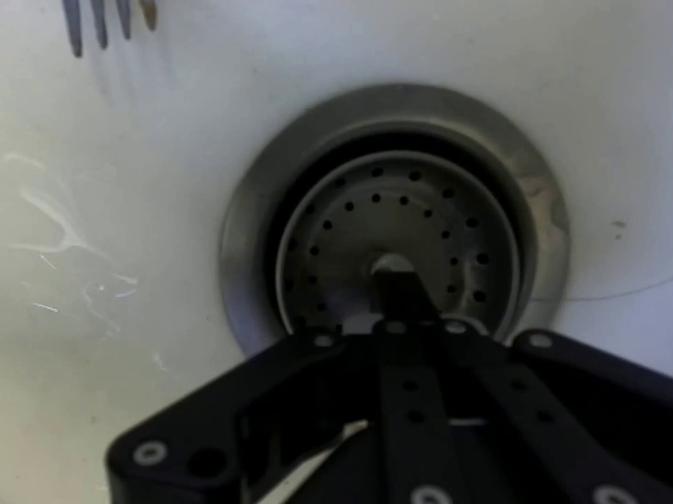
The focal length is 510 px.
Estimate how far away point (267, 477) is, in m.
0.104
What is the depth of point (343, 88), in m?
0.151
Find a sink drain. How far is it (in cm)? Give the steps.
Position in the image: (399, 176)
Endpoints: (224, 225), (564, 206)
Size in pixels = √((564 - 224)² + (225 - 206)²) = 341 px
True size ≈ 10.6 cm
Distance from the camera = focal length × true size / size in pixels = 510 × 10.6 / 341 = 15.9 cm
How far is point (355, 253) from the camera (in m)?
0.166
